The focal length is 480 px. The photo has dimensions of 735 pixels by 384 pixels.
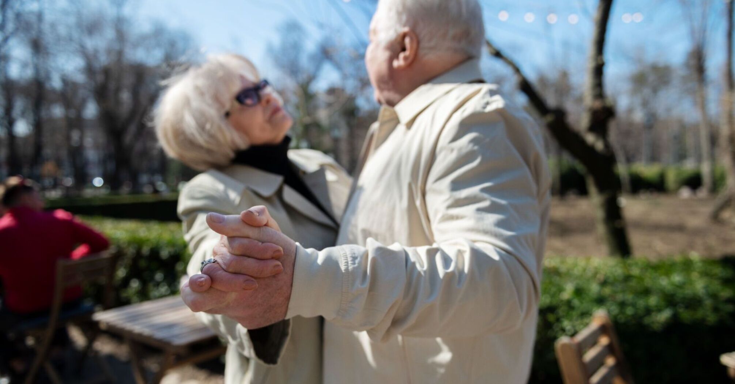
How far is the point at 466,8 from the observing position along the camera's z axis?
48.4 inches

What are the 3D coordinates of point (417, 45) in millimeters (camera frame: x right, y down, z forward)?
(129, -384, 1256)

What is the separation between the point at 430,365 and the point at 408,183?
44 cm

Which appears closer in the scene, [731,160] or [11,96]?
[731,160]

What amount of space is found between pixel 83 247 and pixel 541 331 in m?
4.12

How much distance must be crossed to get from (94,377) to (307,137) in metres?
3.58

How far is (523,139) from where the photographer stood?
3.66ft

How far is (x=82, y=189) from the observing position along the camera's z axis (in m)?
33.0

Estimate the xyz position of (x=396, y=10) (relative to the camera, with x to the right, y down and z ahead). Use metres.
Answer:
(0.08, -0.48, 1.27)

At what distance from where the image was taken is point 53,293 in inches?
163

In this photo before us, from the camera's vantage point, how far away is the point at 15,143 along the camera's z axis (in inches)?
894

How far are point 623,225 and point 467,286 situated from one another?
17.1 feet

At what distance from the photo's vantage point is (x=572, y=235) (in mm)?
9219

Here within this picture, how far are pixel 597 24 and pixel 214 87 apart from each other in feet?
15.8

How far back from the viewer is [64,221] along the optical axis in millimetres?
4395

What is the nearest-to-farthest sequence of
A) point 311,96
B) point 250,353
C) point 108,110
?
1. point 250,353
2. point 311,96
3. point 108,110

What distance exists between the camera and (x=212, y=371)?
15.3 feet

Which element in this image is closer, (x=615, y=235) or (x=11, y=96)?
(x=615, y=235)

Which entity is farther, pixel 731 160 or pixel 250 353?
pixel 731 160

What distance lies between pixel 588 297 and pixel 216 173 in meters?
2.98

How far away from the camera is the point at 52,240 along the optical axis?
4.25m

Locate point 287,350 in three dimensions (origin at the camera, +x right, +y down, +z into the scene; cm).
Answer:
(-22, 43, 130)

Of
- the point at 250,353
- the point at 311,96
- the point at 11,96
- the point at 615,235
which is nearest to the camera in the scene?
the point at 250,353
